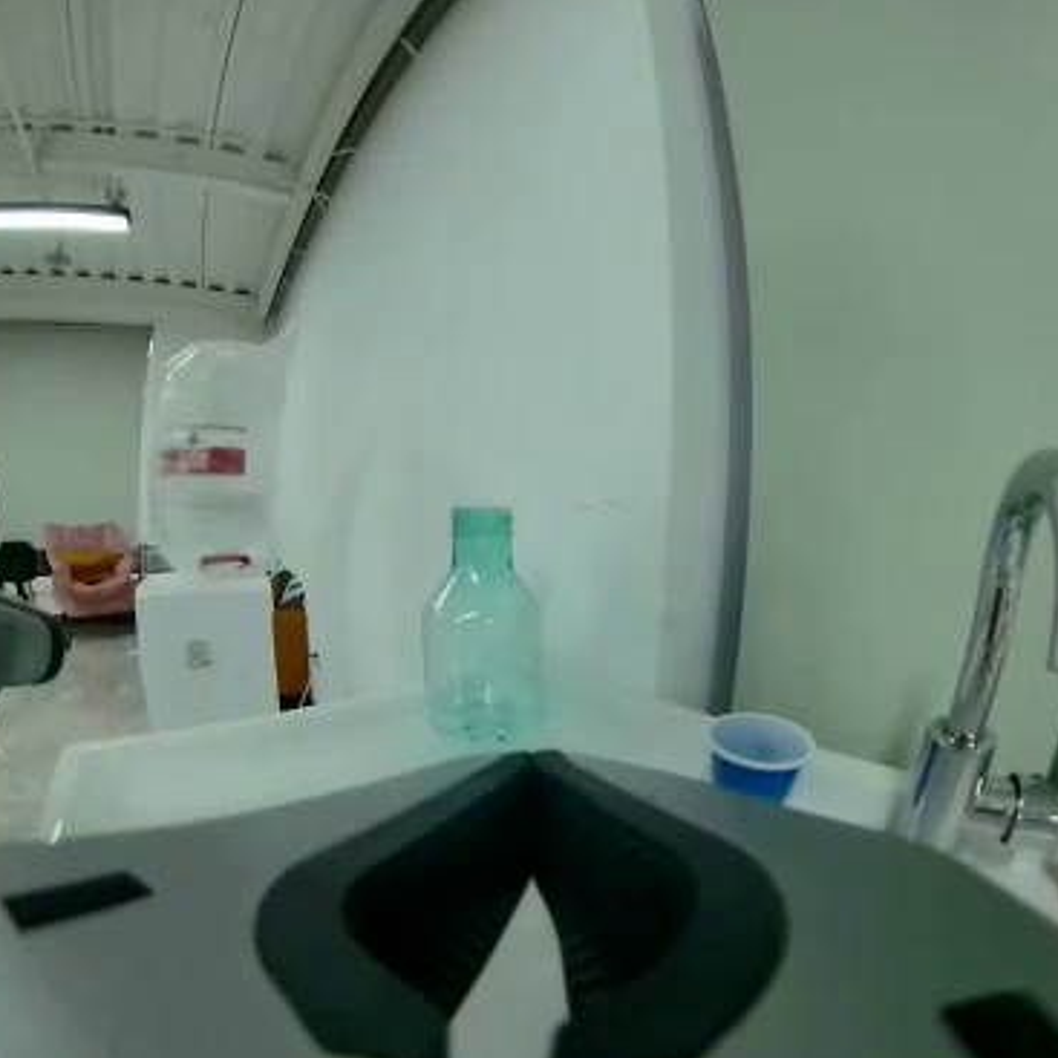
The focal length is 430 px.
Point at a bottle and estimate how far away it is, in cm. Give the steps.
Position in the image: (479, 632)
Endpoints: (426, 628), (541, 624)
Span in the image = √((541 - 426)² + (628 - 624)²) = 115 px
Physical span ≈ 11.7 cm
Depth = focal length · physical span / span in the image = 430 · 11.7 / 115 = 43.7 cm
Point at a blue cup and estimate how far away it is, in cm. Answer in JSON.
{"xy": [756, 753], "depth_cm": 25.4}
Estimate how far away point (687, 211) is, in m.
0.408
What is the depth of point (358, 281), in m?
1.290
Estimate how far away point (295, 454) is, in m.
2.118
